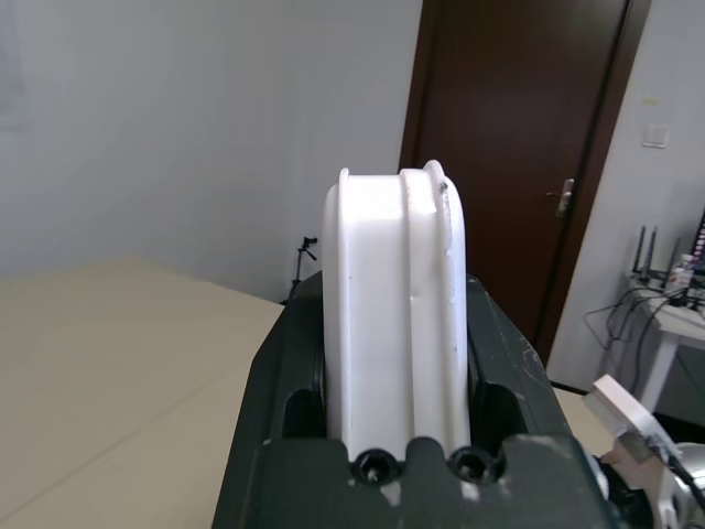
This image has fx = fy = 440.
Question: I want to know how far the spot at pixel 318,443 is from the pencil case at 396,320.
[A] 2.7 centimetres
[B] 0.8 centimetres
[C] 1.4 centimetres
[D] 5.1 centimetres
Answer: [A] 2.7 centimetres

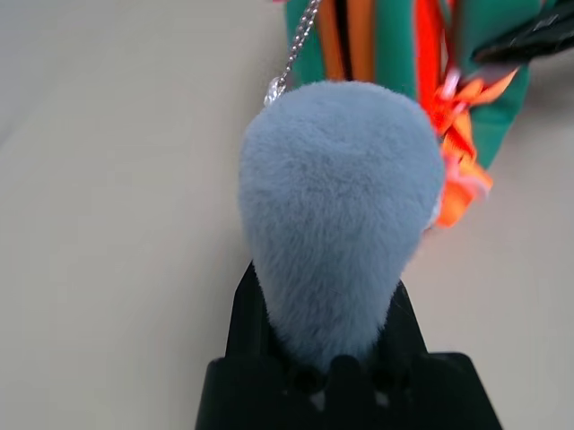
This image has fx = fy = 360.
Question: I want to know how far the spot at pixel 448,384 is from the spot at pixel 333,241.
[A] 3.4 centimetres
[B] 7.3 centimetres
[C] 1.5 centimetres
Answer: [A] 3.4 centimetres

